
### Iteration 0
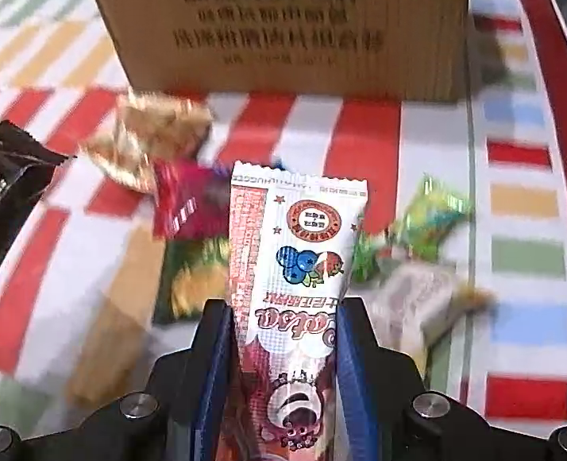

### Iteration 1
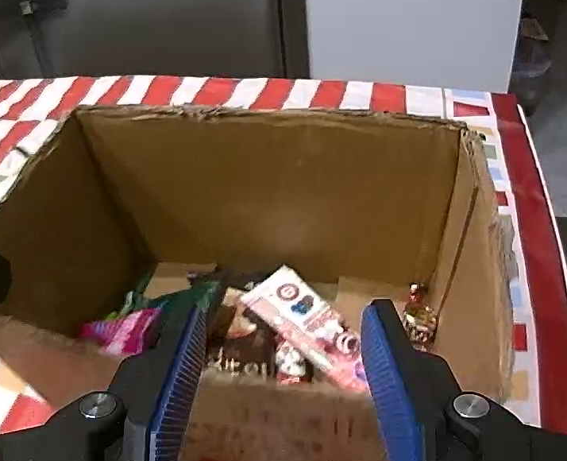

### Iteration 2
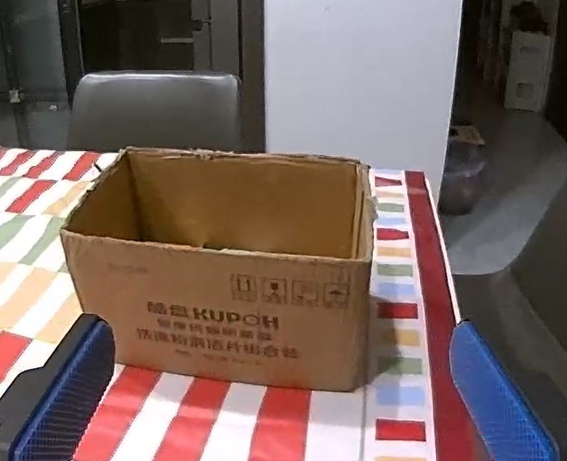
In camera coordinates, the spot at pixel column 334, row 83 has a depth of 145.6 centimeters.
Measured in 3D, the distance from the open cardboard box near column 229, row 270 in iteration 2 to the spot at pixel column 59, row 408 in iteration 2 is 24.4 centimeters.
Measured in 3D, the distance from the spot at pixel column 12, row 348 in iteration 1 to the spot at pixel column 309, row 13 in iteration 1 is 126.9 centimeters.
